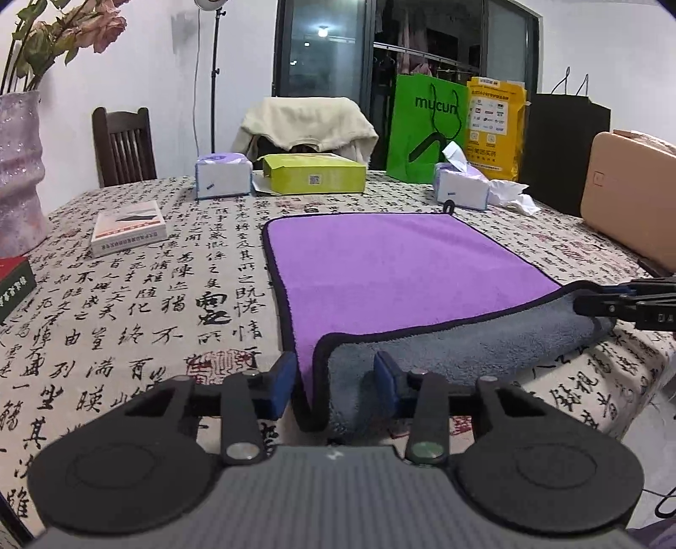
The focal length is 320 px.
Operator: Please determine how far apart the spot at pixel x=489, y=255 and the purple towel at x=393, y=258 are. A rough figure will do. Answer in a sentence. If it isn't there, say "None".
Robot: The distance from the spot at pixel x=489, y=255 to the purple towel at x=393, y=258 is 13 centimetres.
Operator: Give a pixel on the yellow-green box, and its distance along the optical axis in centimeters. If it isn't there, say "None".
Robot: x=313, y=178, 53 centimetres
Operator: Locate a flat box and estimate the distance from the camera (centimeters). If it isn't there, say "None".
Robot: x=127, y=228, 31 centimetres
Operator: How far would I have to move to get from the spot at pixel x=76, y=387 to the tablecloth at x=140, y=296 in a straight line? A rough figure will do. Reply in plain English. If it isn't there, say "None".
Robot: Straight-line distance, the spot at pixel x=76, y=387 to the tablecloth at x=140, y=296: 11 centimetres.
